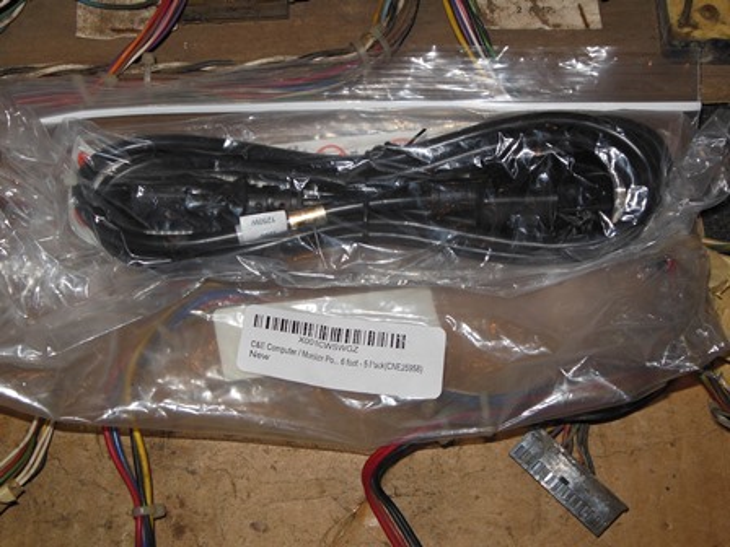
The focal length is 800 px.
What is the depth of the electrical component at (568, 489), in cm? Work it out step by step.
Edge pixels: (522, 437), (613, 523)
Actual size ≈ 3.9 cm
Apparent size = sqrt((613 - 522)^2 + (523 - 437)^2) = 125 px
Distance = focal length * actual size / apparent size = 800 * 3.9 / 125 = 25.0 cm
